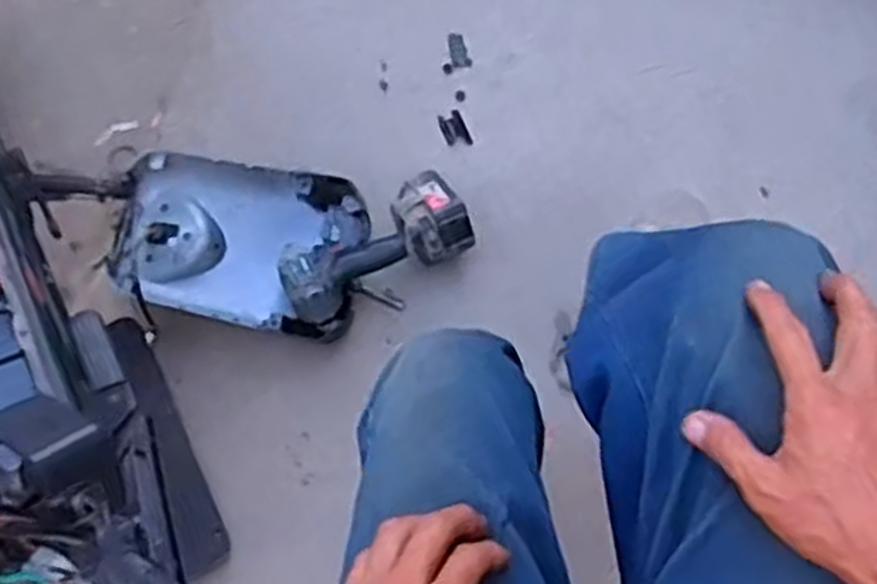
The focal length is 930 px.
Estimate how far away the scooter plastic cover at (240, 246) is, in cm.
119.4
